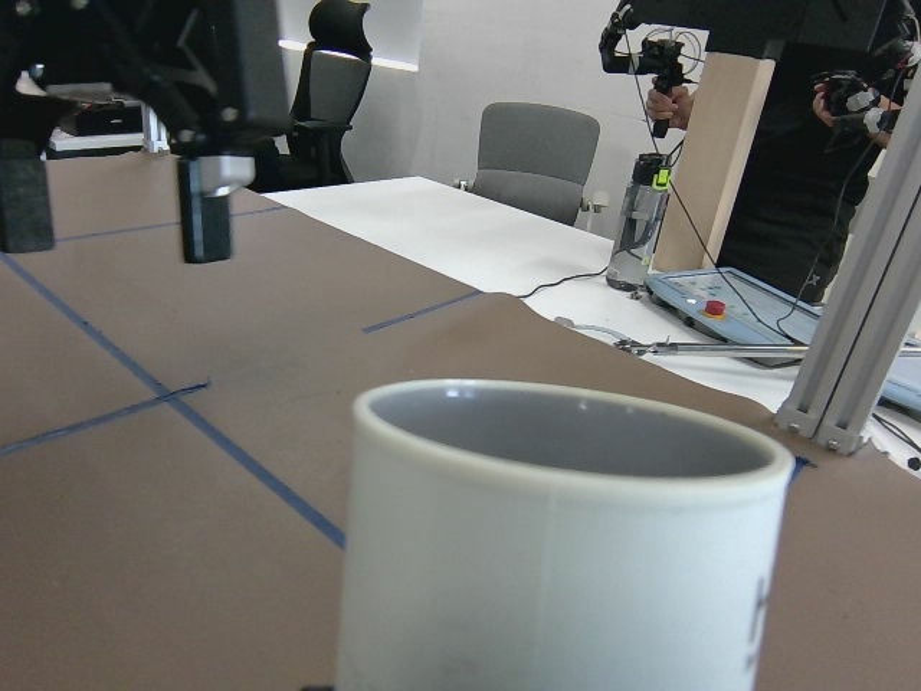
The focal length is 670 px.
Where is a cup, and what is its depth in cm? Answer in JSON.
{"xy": [551, 539], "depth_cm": 10.6}
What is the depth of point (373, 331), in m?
0.690
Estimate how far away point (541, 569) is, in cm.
10.7
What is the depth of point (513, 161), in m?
2.465
